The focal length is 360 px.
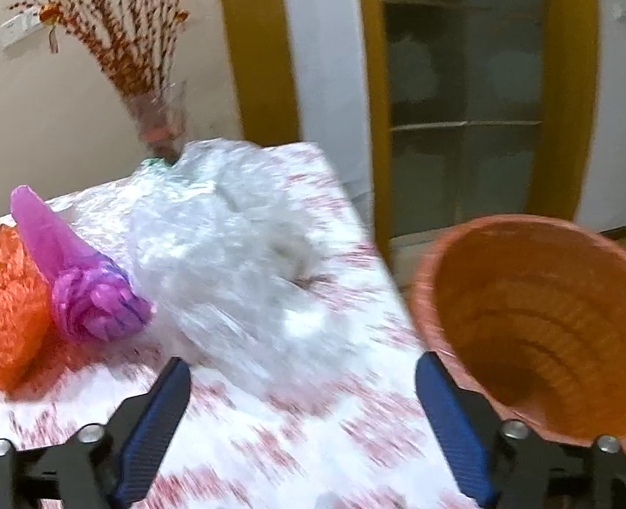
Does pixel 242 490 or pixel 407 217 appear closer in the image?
pixel 242 490

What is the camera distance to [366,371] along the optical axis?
0.205 metres

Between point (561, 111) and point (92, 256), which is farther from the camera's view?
point (561, 111)

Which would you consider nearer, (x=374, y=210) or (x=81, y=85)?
(x=81, y=85)

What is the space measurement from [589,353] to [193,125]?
994 mm

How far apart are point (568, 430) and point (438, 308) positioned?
25.8 centimetres

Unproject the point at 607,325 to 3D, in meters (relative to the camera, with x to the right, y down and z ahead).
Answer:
(0.337, 0.077, 0.296)

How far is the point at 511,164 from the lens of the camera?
147.6 centimetres

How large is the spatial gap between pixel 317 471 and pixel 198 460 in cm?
6.5

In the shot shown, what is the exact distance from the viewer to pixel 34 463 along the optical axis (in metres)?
0.053

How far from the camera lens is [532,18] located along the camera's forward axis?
3.528 feet

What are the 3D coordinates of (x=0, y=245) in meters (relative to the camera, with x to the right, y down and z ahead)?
(-0.309, -0.012, 0.251)

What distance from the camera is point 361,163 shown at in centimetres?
105.1

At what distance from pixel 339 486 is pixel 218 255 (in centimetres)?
14.2

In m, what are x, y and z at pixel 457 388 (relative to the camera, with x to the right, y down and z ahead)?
(0.041, 0.037, 0.090)

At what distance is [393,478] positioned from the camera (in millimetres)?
147

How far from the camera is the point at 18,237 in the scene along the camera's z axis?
259 mm

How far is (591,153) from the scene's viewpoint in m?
1.171

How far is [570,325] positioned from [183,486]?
0.436 metres

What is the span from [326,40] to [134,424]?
0.983m

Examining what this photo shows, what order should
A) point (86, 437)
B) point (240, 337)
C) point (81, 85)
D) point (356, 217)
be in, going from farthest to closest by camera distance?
1. point (81, 85)
2. point (356, 217)
3. point (240, 337)
4. point (86, 437)

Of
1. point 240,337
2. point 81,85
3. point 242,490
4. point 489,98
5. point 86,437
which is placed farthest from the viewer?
point 489,98

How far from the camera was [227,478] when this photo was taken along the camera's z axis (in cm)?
15.2
